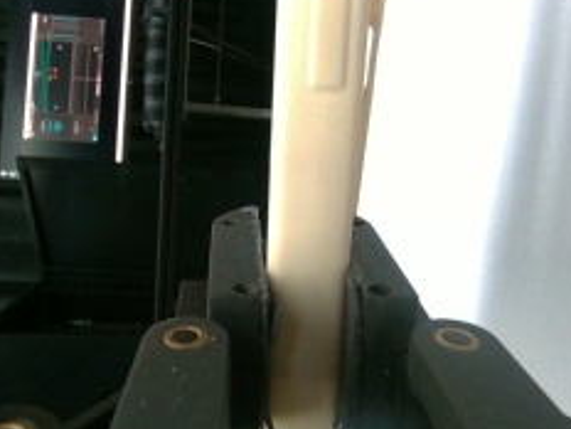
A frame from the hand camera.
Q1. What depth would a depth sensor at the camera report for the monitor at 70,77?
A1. 156.6 centimeters

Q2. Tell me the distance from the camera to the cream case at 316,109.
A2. 8.0 centimeters

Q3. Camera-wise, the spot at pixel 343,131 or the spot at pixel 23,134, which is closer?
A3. the spot at pixel 343,131

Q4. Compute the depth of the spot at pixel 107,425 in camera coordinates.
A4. 6.7 centimeters

